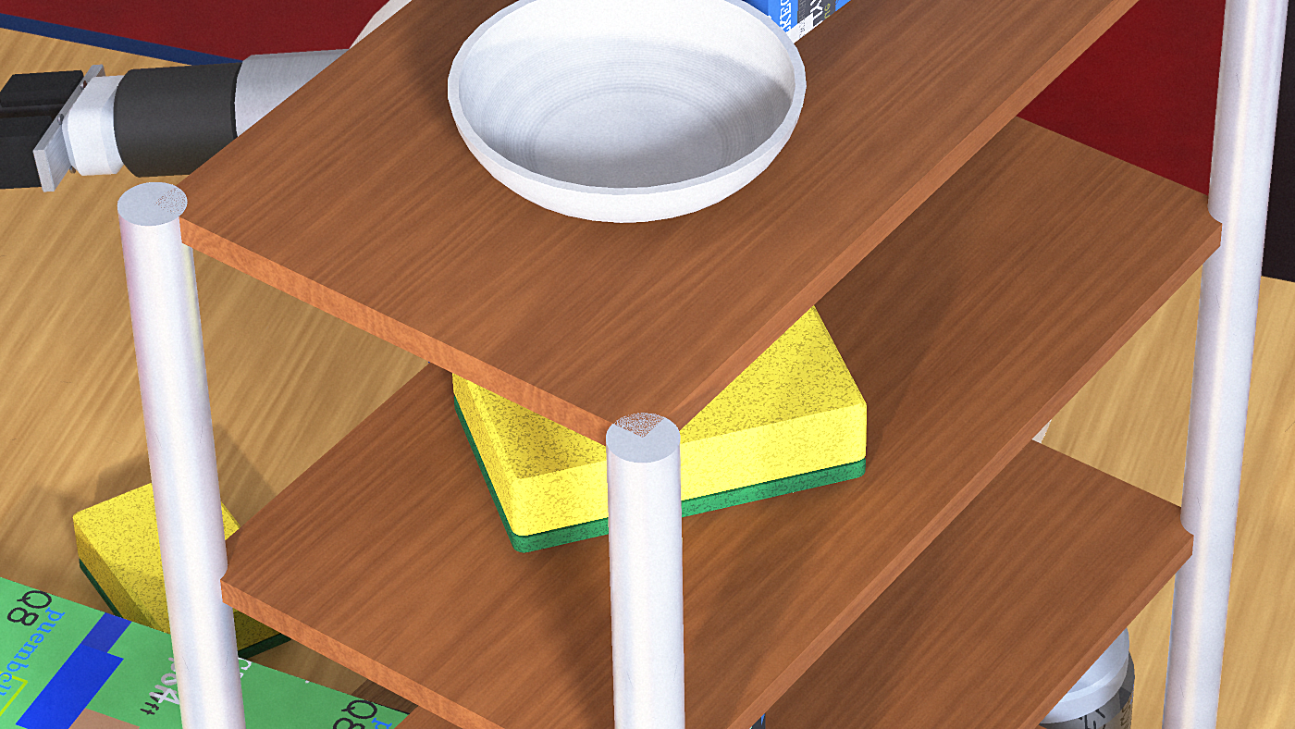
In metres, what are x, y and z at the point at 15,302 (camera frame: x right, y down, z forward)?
(-0.300, -0.030, 2.051)

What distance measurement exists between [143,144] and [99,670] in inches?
10.34

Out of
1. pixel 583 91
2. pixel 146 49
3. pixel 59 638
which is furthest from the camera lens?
pixel 146 49

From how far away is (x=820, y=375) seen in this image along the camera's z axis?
131.0cm

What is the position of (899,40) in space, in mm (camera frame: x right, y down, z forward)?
(73, -94, 1253)

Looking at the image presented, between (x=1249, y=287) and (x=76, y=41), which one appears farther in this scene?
(x=76, y=41)

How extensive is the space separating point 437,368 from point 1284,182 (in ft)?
5.825

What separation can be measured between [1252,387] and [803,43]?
781 millimetres

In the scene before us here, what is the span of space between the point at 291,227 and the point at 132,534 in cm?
70.8

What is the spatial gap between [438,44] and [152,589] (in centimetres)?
64.7

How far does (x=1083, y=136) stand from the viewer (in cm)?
365.4

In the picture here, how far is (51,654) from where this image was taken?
70.22 inches

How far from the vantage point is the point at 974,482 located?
1.319m

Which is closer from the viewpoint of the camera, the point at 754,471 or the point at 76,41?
the point at 754,471

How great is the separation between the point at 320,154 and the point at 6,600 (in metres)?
0.637

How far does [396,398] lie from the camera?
53.11 inches

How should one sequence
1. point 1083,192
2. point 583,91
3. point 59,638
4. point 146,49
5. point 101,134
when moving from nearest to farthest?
point 583,91, point 1083,192, point 59,638, point 101,134, point 146,49

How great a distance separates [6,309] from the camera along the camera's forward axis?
2047mm

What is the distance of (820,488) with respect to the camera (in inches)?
51.76

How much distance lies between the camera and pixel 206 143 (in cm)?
190.9

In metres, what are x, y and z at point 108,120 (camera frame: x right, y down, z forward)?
(-0.239, -0.108, 1.918)

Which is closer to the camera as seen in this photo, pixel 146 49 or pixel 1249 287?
pixel 1249 287

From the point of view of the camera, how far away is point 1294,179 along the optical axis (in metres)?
3.049
